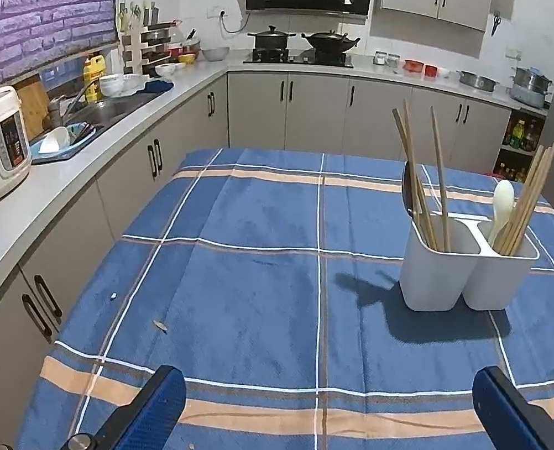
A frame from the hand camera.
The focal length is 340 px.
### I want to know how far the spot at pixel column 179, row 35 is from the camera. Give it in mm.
~2220 mm

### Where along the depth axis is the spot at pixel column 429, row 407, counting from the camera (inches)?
~10.4 in

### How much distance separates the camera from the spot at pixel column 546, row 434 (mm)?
~52 mm

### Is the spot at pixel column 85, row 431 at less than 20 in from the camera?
Yes

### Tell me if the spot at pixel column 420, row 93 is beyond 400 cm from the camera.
No

